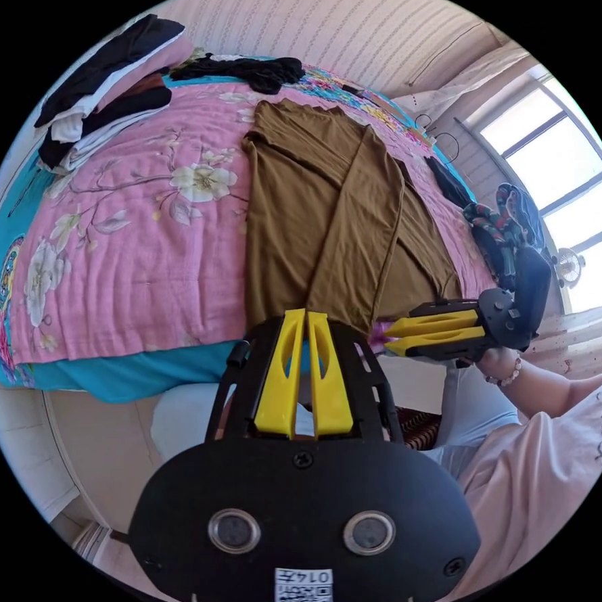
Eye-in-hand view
> closer to camera: the surface at x=281, y=192 or the surface at x=369, y=202?
The surface at x=281, y=192
> What's the camera's distance to the surface at x=274, y=233? Measure in millimetres.
About 225 mm
> Let me know the depth of the surface at x=274, y=266. Measure in millimetres.
About 215 mm
